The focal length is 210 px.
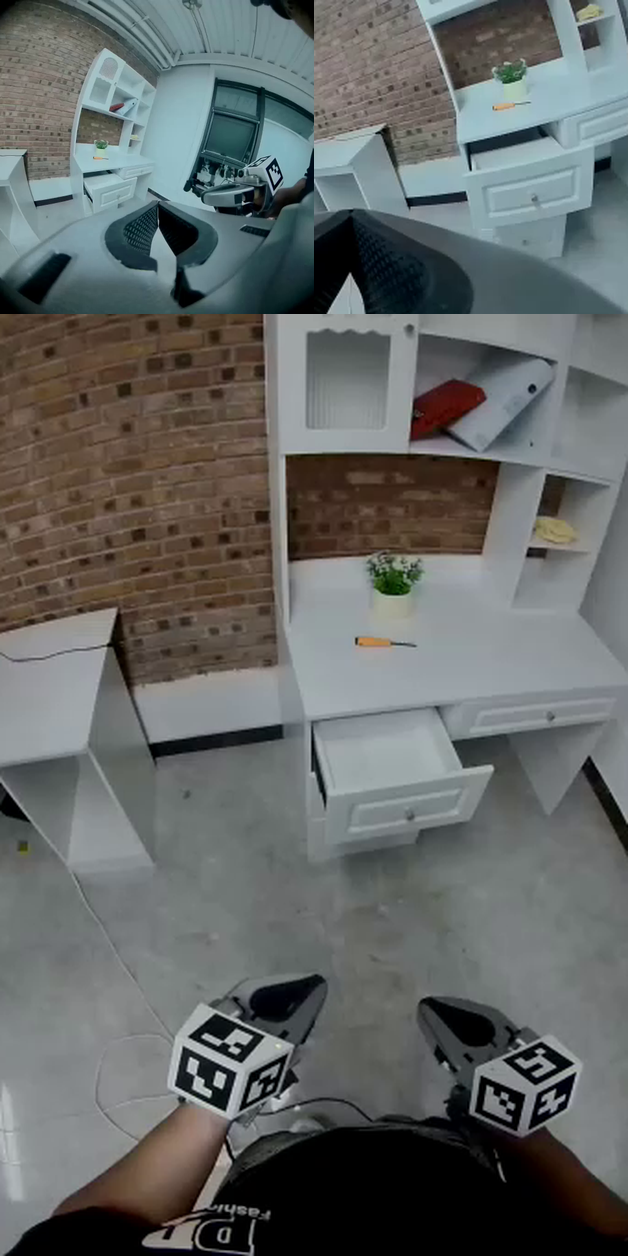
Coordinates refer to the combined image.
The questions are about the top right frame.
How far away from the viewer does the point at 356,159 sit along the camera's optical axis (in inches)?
39.76

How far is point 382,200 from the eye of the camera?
1.311 m

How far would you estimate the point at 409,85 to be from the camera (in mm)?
1353

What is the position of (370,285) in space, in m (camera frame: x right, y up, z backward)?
(-0.040, -0.063, -0.089)

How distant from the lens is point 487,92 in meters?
1.299

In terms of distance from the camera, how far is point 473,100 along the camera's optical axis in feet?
4.140

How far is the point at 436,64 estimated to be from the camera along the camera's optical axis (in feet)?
4.282

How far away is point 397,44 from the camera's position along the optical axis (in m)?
1.212

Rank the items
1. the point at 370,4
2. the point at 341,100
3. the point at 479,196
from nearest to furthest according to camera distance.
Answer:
the point at 479,196 < the point at 370,4 < the point at 341,100

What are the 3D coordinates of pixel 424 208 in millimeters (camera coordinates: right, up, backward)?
(-339, -416, -1717)

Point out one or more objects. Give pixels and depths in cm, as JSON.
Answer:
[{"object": "screwdriver", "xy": [507, 106], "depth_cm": 101.7}, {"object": "open drawer", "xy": [527, 175], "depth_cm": 67.5}]

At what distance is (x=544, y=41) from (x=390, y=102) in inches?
43.07

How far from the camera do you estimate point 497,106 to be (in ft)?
3.366

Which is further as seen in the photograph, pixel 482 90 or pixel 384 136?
pixel 384 136

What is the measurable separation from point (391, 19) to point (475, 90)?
2.330 ft

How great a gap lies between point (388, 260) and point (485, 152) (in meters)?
0.916

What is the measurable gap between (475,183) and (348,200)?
0.912 m

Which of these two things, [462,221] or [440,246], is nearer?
[440,246]
